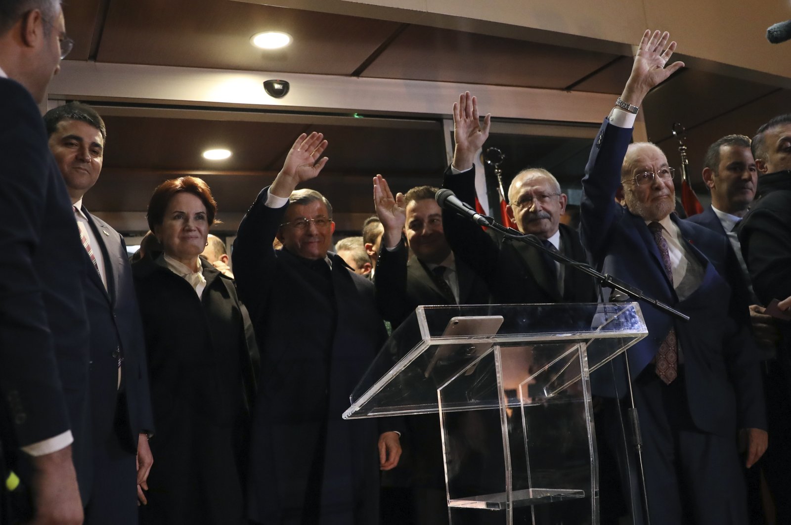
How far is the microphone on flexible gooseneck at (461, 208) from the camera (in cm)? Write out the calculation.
Edge pixels: (435, 194), (493, 222)
Physical span: about 17.5 cm
Span in the image = sqrt((493 - 435)^2 + (222 - 194)^2) = 64 px
Focal length: about 800 px
Depth = focal length * physical span / span in the image = 800 * 17.5 / 64 = 218.8 cm
